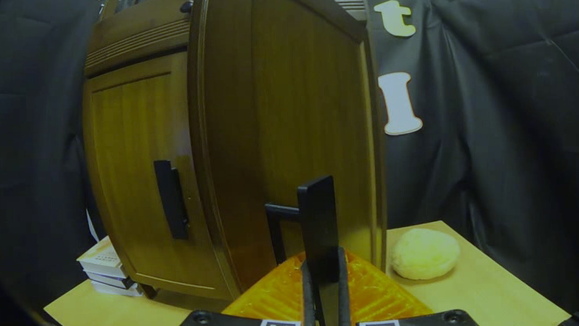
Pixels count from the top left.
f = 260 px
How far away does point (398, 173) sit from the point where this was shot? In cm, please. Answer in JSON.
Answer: {"answer_cm": 110.4}
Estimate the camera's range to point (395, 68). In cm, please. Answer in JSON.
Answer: {"answer_cm": 104.2}
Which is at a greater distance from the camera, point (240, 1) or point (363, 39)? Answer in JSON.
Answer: {"answer": "point (363, 39)"}
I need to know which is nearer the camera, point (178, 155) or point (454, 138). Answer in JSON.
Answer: {"answer": "point (178, 155)"}
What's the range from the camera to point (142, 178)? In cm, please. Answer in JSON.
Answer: {"answer_cm": 39.1}
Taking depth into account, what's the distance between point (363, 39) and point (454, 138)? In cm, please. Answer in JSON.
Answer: {"answer_cm": 94.0}
